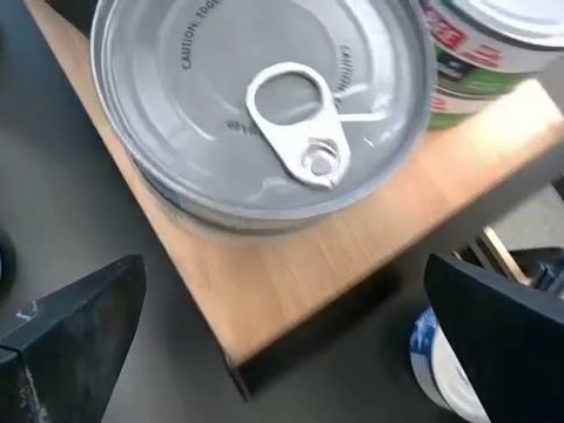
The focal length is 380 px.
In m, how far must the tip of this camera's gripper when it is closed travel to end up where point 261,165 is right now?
0.035

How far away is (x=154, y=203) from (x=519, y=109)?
0.178m

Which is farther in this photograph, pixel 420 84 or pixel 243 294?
pixel 243 294

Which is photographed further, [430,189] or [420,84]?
[430,189]

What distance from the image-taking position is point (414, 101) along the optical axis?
0.103m

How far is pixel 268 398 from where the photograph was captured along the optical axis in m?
0.284

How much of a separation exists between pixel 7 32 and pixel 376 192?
0.318 metres

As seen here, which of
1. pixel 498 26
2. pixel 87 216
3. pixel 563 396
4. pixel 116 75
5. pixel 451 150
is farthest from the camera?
pixel 87 216

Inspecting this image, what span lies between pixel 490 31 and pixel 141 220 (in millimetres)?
248

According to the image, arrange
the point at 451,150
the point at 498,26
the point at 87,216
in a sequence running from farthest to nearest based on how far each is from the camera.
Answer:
the point at 87,216, the point at 451,150, the point at 498,26

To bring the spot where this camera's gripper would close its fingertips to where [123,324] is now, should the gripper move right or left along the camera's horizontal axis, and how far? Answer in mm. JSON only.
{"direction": "left", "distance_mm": 42}

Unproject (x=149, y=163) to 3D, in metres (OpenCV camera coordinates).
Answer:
(-0.031, -0.011, 0.088)

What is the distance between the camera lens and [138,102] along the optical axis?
3.60 inches

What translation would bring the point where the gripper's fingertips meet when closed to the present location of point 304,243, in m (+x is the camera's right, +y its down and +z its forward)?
(0.005, -0.006, 0.047)

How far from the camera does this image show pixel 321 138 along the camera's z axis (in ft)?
0.307

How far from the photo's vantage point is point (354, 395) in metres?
0.298

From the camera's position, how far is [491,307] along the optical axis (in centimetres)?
8.5

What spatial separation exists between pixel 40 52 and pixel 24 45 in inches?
0.53

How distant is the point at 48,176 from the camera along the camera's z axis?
0.277 m

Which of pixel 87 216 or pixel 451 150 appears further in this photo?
pixel 87 216

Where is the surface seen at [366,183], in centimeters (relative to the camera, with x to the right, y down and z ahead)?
(2.0, -0.7, 9.4)

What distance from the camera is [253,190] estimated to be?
9.2cm

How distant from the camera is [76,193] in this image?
28.0 cm

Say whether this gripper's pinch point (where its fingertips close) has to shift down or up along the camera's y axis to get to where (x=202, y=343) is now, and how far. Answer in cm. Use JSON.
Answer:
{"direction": "down", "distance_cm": 8.0}

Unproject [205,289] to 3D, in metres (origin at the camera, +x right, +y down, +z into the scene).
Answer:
(-0.030, 0.030, 0.146)

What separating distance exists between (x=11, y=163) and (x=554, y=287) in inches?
16.87

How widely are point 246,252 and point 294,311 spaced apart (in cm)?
3.0
